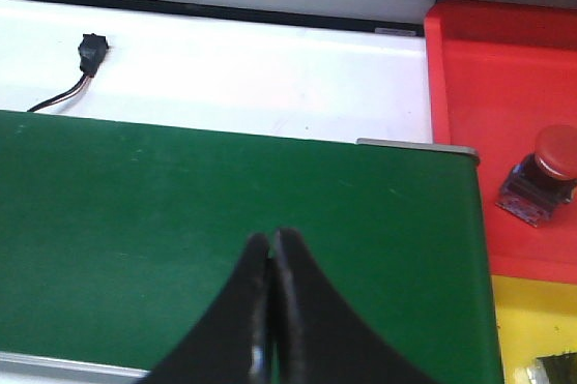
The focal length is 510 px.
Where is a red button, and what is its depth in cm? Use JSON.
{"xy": [567, 152], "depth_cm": 32.3}
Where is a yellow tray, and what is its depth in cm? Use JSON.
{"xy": [546, 318], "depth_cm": 34.0}
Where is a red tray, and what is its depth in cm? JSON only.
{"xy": [516, 69], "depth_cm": 46.3}
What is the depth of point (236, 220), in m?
0.304
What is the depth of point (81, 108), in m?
0.433
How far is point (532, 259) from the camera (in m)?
0.363
